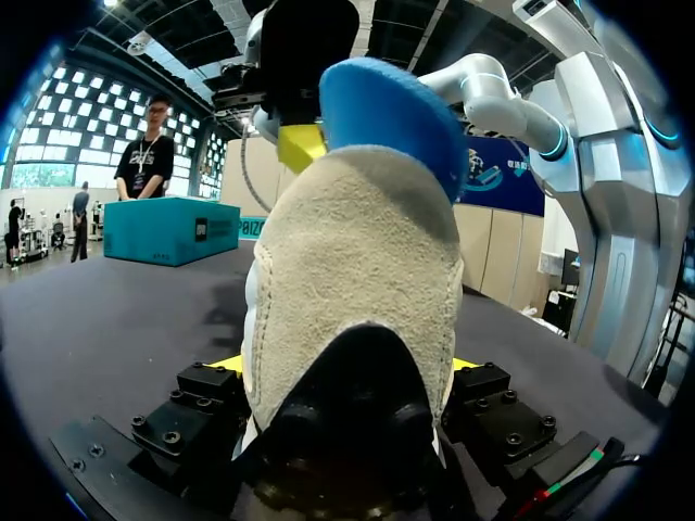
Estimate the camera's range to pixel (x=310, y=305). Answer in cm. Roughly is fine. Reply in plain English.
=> Pixel (x=310, y=305) has a depth from the camera of 6 cm.
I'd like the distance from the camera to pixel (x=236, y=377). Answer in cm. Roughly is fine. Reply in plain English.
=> The range from the camera to pixel (x=236, y=377) is 7 cm.
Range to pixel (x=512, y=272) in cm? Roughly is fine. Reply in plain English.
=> Judging by eye, pixel (x=512, y=272) is 211 cm from the camera.
